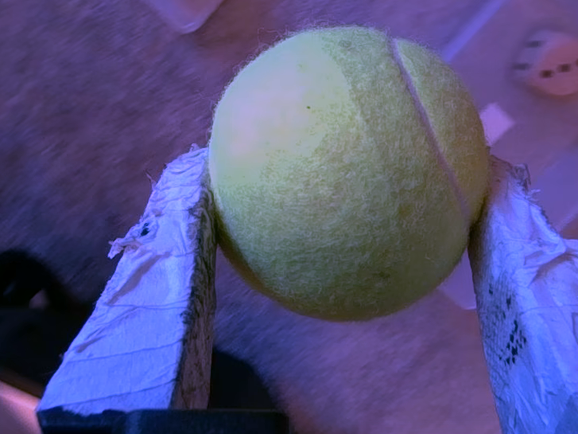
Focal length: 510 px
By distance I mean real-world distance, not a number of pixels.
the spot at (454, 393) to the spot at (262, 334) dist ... 9 inches
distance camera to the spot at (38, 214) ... 21 inches
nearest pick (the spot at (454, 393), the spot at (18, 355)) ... the spot at (18, 355)
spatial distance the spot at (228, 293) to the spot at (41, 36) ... 12 inches
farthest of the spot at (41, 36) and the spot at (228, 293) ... the spot at (228, 293)
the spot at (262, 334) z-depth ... 22 inches
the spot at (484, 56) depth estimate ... 18 inches
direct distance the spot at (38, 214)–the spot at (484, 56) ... 19 inches
